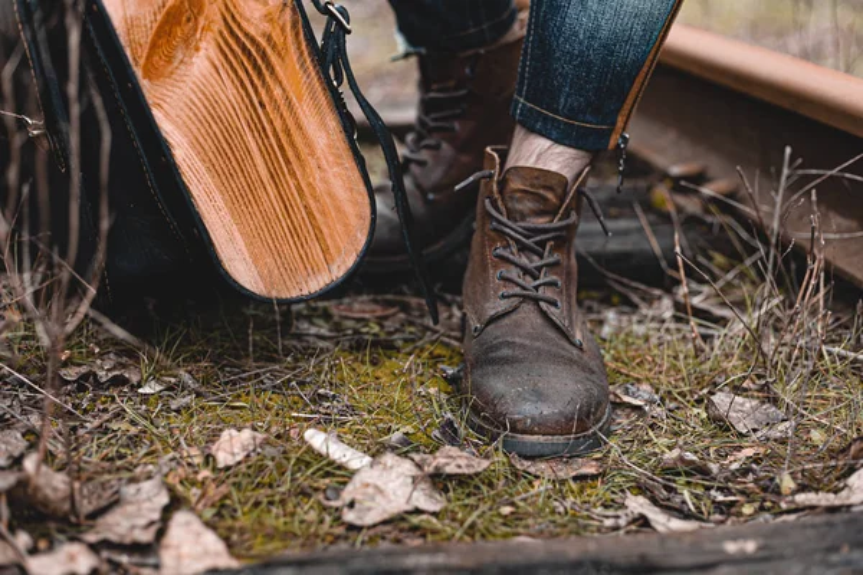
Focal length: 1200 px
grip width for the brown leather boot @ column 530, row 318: 9.2 centimeters
